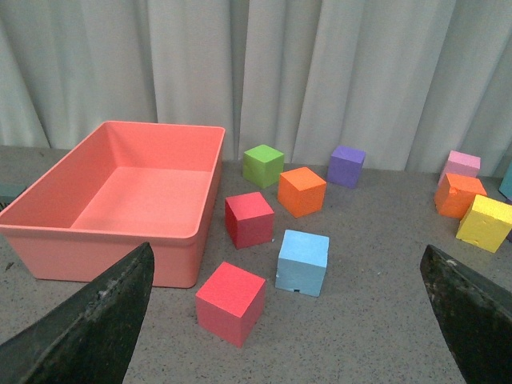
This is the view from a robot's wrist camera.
Prompt: What is the vertical displacement of the red cube at [230, 300] from the gripper axis in the gripper frame?
Response: Down by 20.7 cm

Prompt: What left-right shift would put the TCP in line with the red cube at [230, 300]?
Response: Left by 3.8 cm

Prompt: if the hand moves 10 cm straight ahead, does it still fall short of the red cube at [230, 300]
Response: Yes

